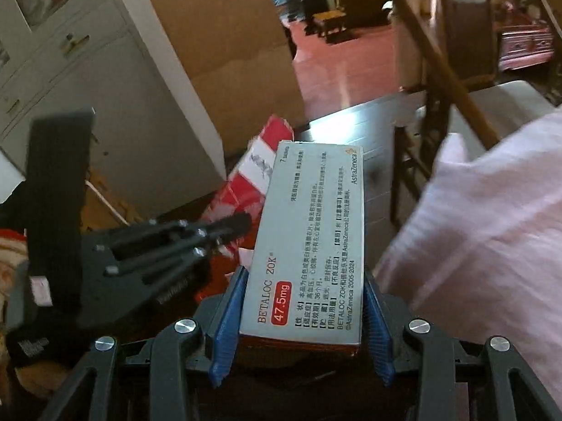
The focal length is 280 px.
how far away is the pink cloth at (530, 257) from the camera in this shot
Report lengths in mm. Roughly 123 millimeters
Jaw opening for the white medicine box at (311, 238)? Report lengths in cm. Roughly 4.5 centimeters
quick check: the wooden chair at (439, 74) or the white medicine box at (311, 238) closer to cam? The white medicine box
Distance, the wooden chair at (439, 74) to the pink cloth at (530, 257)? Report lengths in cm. Roughly 40.4 centimeters
